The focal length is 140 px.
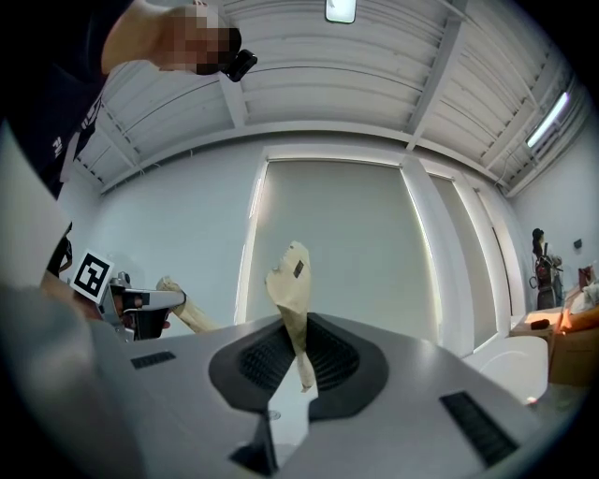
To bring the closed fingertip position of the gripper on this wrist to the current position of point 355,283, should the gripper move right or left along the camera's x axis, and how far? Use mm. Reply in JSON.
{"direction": "right", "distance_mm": 372}

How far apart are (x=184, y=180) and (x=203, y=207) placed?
575 millimetres

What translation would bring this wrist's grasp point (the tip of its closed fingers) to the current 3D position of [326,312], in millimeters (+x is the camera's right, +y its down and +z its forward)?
(159, 406, 743)

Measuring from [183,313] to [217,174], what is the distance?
4.503 ft

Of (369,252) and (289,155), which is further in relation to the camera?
(289,155)

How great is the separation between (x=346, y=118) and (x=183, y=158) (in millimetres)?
2022

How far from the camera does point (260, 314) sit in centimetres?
83.4

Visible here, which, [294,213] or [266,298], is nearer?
[266,298]

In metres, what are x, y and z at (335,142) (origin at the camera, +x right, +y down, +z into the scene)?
(0.346, -1.044, 1.288)

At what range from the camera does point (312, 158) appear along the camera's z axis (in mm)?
1394

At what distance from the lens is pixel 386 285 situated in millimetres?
921

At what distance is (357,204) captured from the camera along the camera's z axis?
119.4 centimetres

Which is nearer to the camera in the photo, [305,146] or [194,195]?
[194,195]

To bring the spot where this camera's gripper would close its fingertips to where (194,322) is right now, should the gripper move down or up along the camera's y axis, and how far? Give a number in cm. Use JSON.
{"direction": "down", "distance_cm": 9.0}

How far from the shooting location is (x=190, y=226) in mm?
949

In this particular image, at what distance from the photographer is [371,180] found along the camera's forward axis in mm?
1330

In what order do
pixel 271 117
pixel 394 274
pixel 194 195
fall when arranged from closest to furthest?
pixel 394 274
pixel 194 195
pixel 271 117

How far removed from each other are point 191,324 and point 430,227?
1.65 m

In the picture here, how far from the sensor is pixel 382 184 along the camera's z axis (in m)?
1.31

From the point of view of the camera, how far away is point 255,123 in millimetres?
1166

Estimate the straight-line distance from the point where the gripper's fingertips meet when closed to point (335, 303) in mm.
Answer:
875

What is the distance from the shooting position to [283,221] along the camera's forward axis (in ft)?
3.65

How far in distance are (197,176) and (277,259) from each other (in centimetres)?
120.2

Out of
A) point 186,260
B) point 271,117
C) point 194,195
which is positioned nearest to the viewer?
point 186,260

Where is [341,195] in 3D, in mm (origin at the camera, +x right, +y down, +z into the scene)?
(350, -418, 1227)

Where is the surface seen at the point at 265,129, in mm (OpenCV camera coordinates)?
(-379, -1145, 1193)

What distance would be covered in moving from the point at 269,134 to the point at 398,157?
1520mm
